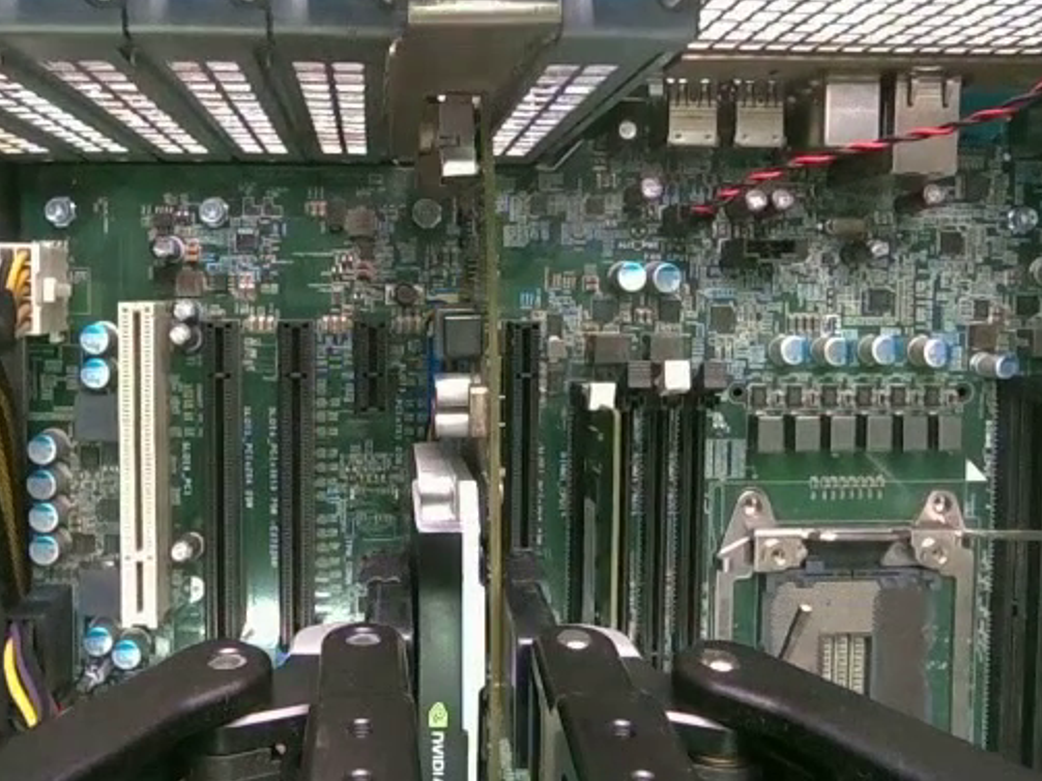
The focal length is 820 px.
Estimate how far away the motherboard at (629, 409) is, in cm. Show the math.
True span ≈ 28.1 cm
Edge pixels: (27, 369), (1033, 437)
Span in the image = √((1033 − 27)² + (437 − 369)²) = 1008 px
Depth = focal length × true span ÷ span in the image = 820 × 28.1 ÷ 1008 = 22.9 cm
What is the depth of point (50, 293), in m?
0.203
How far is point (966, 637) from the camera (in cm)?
23.3
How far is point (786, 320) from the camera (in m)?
0.228
